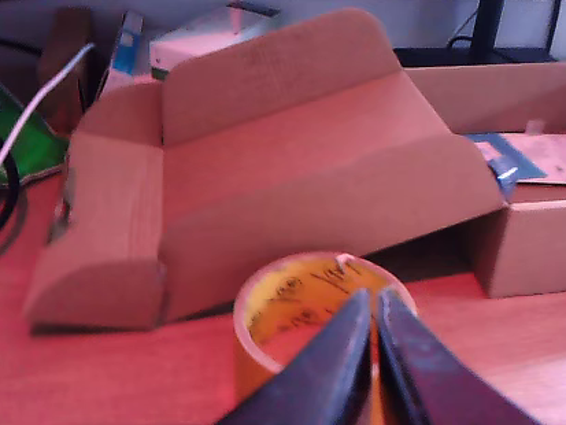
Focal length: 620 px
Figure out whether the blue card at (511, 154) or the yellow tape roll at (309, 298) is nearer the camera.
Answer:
yellow tape roll
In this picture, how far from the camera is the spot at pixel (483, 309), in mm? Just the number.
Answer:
362
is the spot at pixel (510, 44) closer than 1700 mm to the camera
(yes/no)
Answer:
yes
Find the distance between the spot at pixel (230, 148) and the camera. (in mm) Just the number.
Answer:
459
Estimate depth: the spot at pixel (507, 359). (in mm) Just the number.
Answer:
331
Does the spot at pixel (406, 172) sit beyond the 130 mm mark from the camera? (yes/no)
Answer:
yes
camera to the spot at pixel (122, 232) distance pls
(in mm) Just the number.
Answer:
357
